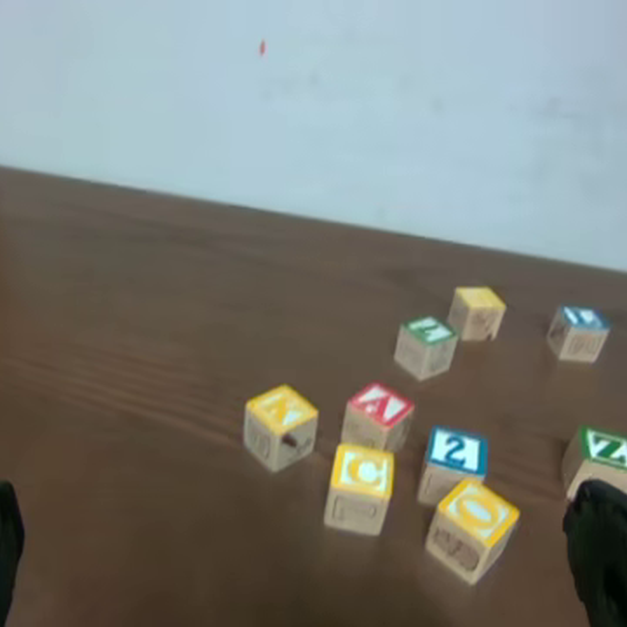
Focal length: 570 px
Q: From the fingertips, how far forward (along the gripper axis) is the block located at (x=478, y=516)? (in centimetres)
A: roughly 12.4 cm
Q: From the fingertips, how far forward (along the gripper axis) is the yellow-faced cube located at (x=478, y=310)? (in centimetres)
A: roughly 31.6 cm
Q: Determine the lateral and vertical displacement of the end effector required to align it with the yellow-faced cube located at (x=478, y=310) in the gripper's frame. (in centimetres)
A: right by 14.3 cm and down by 11.4 cm
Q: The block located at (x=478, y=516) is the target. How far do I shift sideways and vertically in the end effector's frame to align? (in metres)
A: right by 0.088 m and down by 0.128 m
